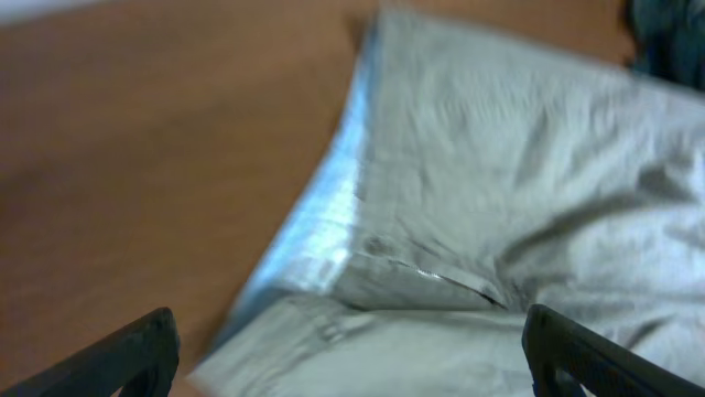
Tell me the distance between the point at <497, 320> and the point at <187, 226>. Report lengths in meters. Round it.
0.32 meters.

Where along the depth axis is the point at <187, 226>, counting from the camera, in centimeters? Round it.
34 centimeters.

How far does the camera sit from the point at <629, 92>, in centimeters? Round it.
48 centimeters.

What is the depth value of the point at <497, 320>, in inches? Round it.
14 inches.

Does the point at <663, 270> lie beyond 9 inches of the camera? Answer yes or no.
Yes.

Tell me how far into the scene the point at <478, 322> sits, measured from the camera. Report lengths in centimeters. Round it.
36 centimeters.

